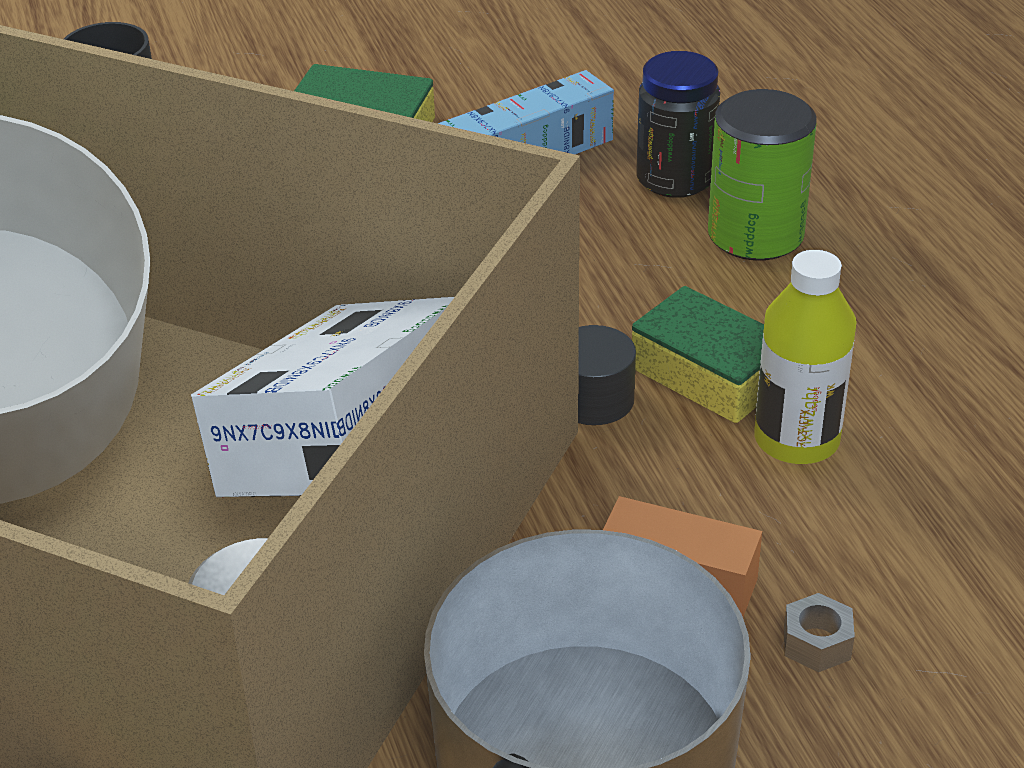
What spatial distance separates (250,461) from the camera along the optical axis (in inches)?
39.69

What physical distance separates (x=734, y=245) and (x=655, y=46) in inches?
12.98

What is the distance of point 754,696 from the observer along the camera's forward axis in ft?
3.332

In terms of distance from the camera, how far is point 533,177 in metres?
1.066

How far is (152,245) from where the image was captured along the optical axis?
1.245 metres

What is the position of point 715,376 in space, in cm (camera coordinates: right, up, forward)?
(13.6, 0.5, 118.5)

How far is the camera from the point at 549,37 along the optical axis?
1.609 m

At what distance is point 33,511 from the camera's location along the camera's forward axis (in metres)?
1.140

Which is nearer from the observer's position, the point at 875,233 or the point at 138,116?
the point at 138,116

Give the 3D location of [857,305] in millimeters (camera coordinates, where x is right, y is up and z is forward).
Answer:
(253, 58, 1295)

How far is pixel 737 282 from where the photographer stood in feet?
4.328

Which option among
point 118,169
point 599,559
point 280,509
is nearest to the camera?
point 599,559

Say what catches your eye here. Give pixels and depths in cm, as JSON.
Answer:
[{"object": "sponge", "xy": [701, 352], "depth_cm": 119.3}, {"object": "nut", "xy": [823, 619], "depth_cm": 104.8}]

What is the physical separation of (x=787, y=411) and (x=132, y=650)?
0.485 metres

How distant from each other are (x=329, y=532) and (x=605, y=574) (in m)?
0.211

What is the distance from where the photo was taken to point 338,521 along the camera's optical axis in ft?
2.815

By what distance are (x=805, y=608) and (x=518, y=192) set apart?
303mm
